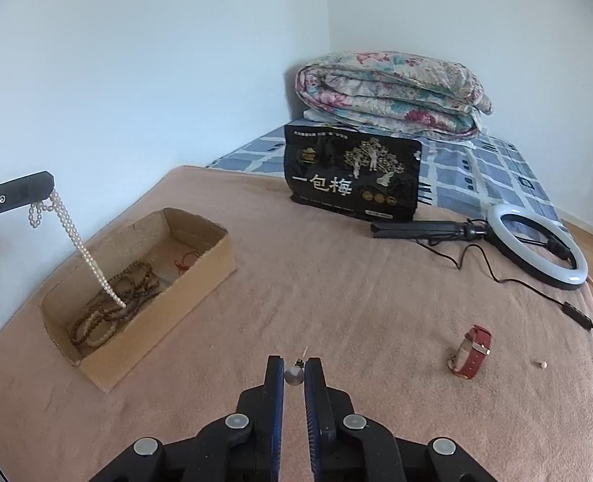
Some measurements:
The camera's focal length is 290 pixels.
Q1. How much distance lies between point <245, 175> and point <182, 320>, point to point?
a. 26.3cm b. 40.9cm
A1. b

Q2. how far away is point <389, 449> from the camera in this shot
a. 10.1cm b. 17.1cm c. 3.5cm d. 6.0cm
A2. d

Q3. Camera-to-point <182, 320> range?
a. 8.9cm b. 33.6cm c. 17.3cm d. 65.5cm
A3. b

